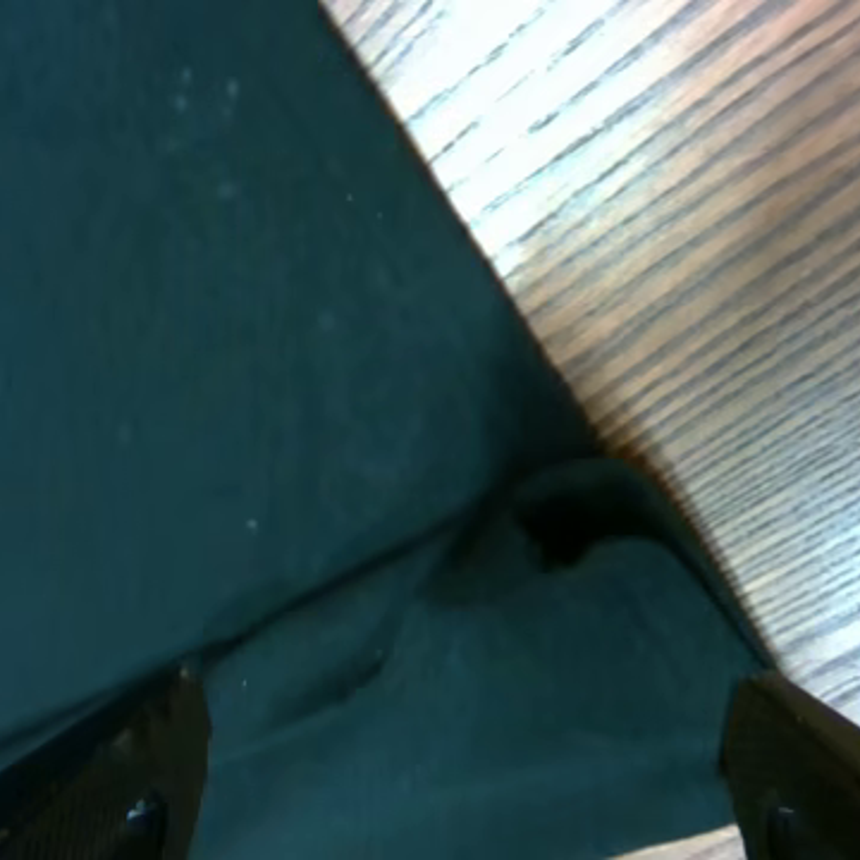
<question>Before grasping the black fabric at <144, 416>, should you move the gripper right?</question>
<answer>no</answer>
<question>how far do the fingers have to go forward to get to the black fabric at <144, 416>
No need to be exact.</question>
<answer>about 13 cm</answer>
